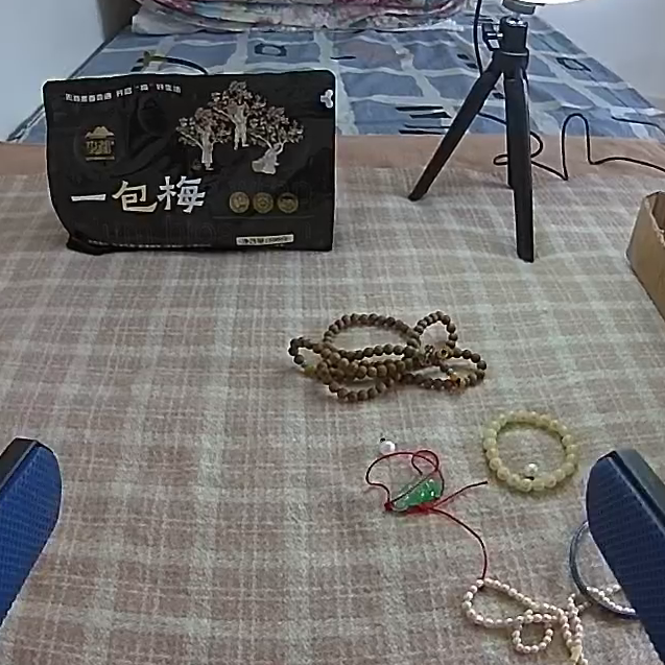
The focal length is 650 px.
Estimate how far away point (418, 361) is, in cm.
40.4
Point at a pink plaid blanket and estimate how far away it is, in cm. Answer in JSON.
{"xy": [159, 403], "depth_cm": 38.3}
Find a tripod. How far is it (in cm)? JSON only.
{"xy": [524, 132], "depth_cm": 52.0}
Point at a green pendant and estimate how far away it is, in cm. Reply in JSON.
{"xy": [420, 494], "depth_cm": 32.8}
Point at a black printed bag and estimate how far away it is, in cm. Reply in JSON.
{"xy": [190, 173], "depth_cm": 50.5}
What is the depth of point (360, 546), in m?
0.306
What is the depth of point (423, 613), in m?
0.272
